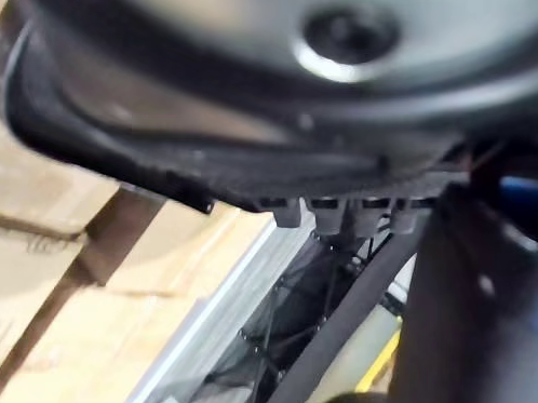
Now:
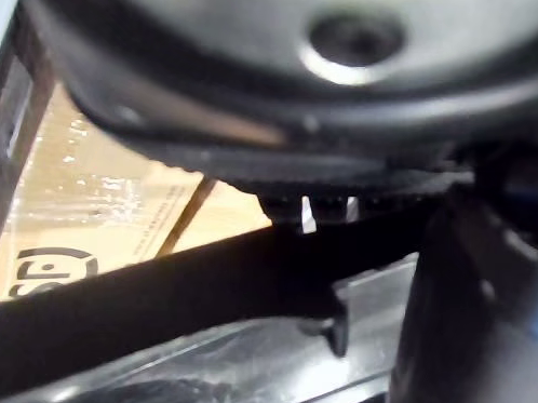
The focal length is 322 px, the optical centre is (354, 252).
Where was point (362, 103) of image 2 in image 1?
moved
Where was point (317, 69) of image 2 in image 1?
moved
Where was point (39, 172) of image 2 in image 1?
out of view
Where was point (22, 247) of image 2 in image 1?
out of view
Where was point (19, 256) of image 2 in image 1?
out of view
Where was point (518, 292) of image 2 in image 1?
on the gripper
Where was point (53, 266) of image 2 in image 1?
out of view
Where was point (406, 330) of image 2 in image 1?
on the gripper
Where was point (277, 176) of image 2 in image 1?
on the gripper
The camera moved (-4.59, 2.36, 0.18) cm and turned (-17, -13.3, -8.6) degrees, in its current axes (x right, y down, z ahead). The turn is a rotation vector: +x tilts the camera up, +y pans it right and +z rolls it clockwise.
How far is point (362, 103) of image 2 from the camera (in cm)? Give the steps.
In image 1: it moved, so can't triangulate
Depth by eye ≈ 4.6 cm
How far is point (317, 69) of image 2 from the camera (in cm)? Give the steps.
In image 1: it moved, so can't triangulate
Depth by eye ≈ 4.4 cm
